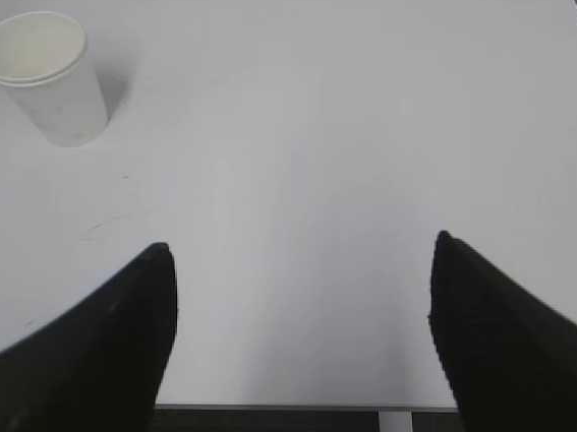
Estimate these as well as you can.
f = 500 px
I need to know whether the cup is less than 70 cm from the hand's fingertips. yes
